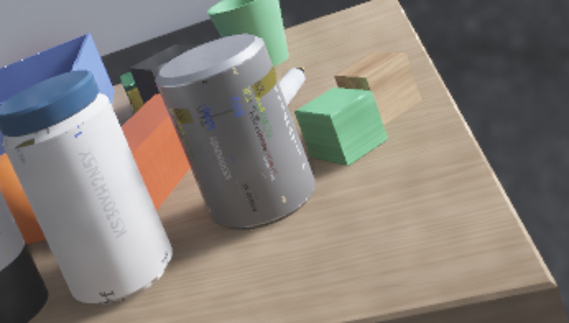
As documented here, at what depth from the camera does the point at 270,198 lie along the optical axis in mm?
473

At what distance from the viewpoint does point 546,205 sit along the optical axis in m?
1.872

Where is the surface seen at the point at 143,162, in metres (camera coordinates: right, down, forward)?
(-0.105, 0.001, 0.549)

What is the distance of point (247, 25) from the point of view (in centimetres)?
76.0

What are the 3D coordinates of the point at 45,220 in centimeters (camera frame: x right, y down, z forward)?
(-14.2, 3.6, 42.9)

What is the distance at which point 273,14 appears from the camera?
77.1 cm

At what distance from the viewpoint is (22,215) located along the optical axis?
53.1 cm

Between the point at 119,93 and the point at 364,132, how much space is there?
0.468 meters

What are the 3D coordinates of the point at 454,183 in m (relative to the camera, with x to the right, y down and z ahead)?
(0.096, 0.011, 0.462)

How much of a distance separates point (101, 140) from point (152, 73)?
0.916 ft

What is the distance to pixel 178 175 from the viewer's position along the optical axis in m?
0.592

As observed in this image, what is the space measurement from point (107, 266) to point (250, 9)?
39.0 centimetres

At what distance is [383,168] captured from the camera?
19.88 inches

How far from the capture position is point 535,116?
228.5 centimetres

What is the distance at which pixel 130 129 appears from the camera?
0.591 metres
